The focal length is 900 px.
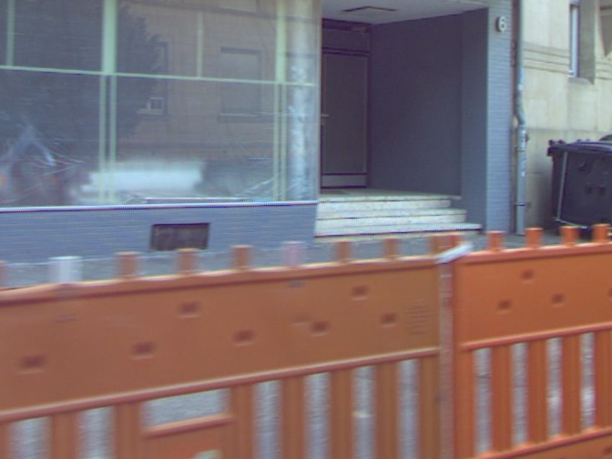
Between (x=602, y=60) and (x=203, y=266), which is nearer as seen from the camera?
(x=203, y=266)

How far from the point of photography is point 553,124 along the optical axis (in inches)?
570

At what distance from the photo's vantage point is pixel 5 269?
851 cm

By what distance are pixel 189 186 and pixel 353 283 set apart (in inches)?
93.0

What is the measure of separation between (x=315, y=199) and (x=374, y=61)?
3395 millimetres

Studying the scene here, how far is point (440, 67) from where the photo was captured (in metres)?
13.5

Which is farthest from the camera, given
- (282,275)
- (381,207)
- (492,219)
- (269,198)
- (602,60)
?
(602,60)

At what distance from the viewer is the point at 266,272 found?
30.5 feet

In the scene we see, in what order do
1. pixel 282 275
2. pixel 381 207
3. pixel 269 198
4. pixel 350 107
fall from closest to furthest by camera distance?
pixel 282 275, pixel 269 198, pixel 381 207, pixel 350 107

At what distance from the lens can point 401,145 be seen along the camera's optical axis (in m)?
14.2

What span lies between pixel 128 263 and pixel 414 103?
6230mm

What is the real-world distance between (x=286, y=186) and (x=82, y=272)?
324 centimetres

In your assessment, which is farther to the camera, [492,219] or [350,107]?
[350,107]

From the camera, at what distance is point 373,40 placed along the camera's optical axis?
1446cm

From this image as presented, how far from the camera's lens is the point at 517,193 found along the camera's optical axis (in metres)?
13.6

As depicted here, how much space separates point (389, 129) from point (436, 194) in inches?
55.9

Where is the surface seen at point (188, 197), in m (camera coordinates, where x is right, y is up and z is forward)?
(-1.32, 0.34, 10.04)

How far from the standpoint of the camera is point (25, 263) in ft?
28.7

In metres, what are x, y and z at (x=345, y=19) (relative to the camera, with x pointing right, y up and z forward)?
(0.63, 3.23, 14.35)

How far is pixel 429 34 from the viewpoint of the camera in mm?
13612

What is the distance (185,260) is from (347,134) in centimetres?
577

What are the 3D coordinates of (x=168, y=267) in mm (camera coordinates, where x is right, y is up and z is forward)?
(-1410, -379, 9172)

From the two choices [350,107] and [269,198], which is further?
[350,107]
